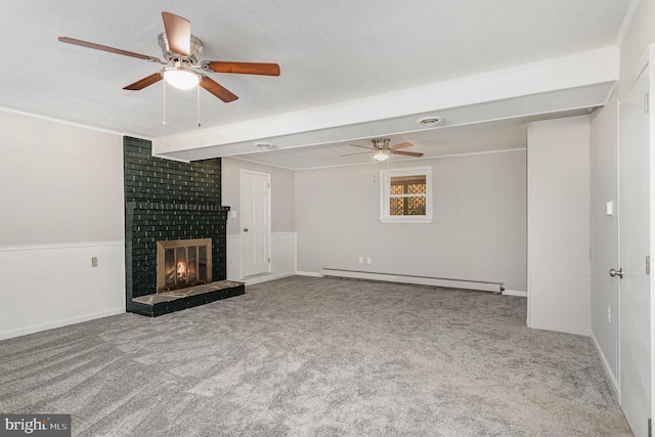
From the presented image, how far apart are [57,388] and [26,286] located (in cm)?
195

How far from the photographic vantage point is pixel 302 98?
345 centimetres

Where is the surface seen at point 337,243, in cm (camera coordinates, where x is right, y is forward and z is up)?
(21, 770, -54)

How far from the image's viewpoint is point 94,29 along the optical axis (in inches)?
86.7

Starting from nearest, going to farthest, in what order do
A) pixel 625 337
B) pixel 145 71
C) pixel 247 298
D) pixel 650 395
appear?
pixel 650 395 → pixel 625 337 → pixel 145 71 → pixel 247 298

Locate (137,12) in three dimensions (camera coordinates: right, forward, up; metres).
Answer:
(-1.09, 2.03, 1.18)

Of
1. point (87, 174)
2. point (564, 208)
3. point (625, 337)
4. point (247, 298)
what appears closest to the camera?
point (625, 337)

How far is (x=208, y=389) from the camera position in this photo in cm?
259

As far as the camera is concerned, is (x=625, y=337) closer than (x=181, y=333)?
Yes

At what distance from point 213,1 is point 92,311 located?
424 cm

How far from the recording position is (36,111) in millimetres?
3850

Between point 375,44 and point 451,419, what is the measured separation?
8.15ft

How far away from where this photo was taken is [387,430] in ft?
6.82

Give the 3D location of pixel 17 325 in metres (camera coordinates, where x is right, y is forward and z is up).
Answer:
(-3.38, 3.84, -1.17)

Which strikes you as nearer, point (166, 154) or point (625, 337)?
point (625, 337)

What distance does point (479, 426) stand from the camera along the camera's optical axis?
212 cm

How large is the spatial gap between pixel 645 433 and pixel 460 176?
4.93 m

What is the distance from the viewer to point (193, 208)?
5.60 m

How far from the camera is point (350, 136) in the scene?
4059 millimetres

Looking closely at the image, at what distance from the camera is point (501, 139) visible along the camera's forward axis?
17.0ft

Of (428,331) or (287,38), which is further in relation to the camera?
(428,331)

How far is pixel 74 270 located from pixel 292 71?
372cm

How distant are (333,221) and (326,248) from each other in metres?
0.61
